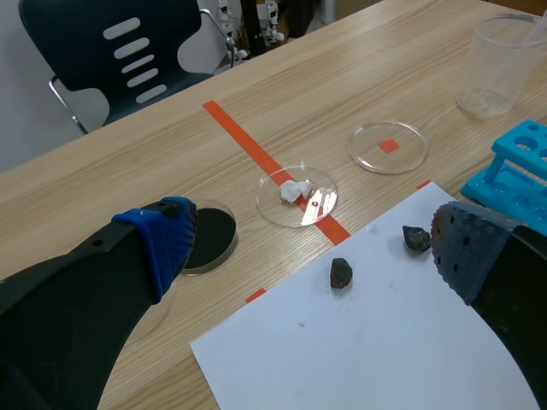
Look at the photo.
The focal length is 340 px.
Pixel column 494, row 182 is seventeen millimetres above the table.
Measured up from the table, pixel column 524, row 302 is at two hundred seven millimetres.
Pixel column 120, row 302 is two hundred sixteen millimetres above the table.
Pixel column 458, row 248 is one hundred ninety-seven millimetres above the table.
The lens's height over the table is two hundred ninety millimetres.
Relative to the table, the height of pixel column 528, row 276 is two hundred twelve millimetres.
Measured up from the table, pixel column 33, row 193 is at zero millimetres.
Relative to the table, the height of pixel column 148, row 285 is two hundred seven millimetres.
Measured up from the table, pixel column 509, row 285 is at two hundred five millimetres.
